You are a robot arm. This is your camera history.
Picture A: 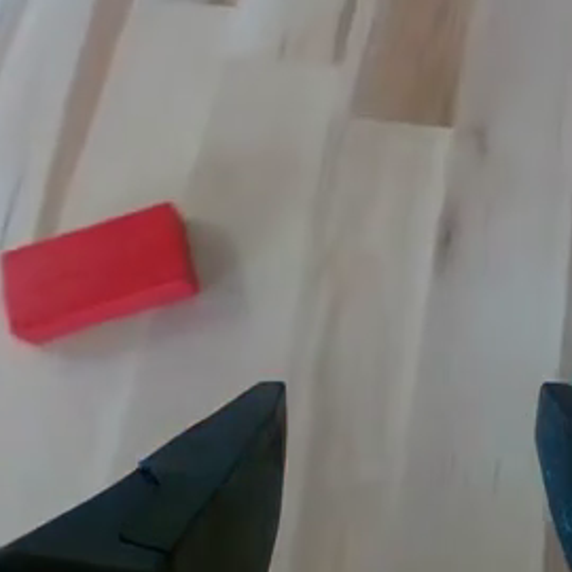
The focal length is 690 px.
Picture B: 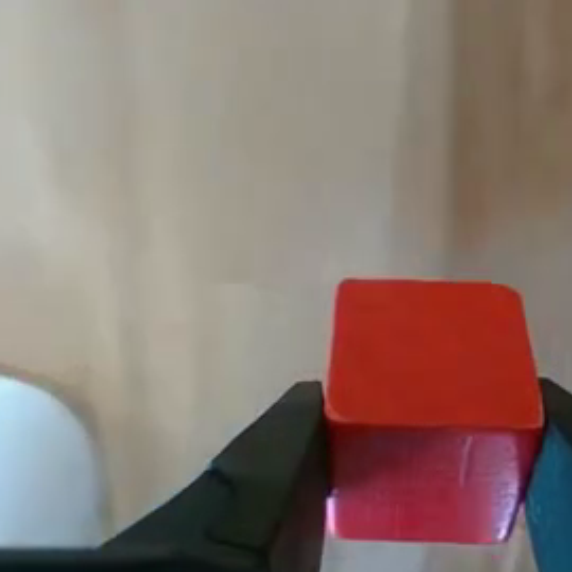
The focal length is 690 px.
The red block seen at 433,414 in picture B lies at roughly 89 mm from the camera.
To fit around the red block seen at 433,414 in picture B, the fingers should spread 28 mm.
